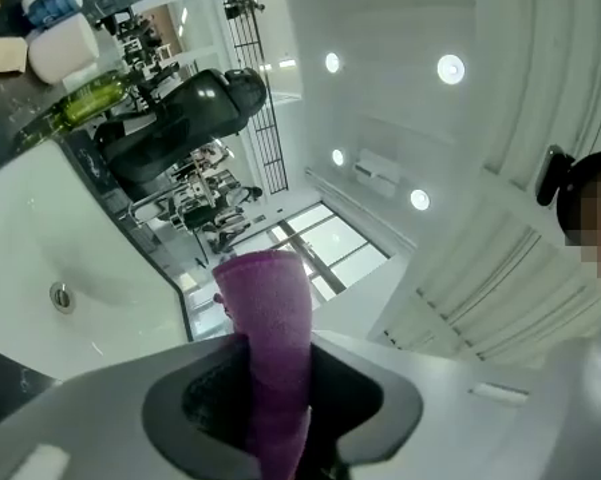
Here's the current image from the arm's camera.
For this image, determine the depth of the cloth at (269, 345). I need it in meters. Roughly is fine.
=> 0.1
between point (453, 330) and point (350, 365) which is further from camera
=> point (453, 330)
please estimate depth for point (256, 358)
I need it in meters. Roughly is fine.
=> 0.1
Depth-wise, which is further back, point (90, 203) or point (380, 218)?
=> point (380, 218)
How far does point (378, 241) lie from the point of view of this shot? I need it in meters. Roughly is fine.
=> 5.8
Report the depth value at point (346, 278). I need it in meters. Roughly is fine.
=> 5.3
